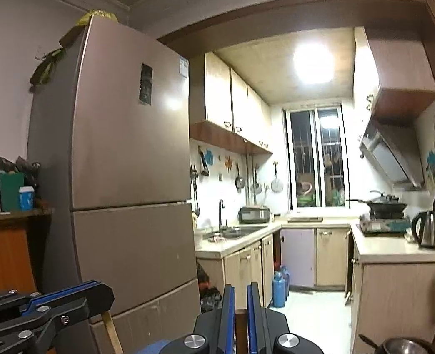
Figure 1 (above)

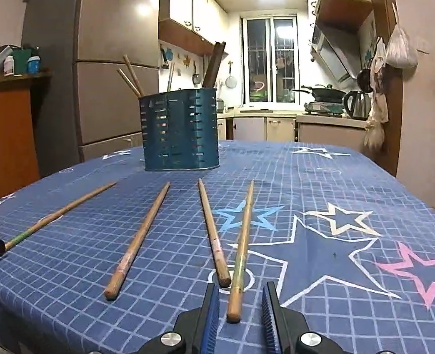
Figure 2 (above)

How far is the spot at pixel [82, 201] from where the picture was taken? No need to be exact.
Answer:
Approximately 1 foot.
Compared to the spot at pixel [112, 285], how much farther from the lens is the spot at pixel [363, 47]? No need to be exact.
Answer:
Approximately 5 feet.
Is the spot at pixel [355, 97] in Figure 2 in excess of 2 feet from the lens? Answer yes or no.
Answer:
Yes.
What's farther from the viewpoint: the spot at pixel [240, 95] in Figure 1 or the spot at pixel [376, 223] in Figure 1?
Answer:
The spot at pixel [240, 95] in Figure 1.
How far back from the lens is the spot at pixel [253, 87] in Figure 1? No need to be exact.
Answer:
Approximately 9 feet.
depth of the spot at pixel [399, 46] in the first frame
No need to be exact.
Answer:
Approximately 3 feet.
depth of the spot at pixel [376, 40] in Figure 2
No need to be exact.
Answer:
Approximately 4 feet.
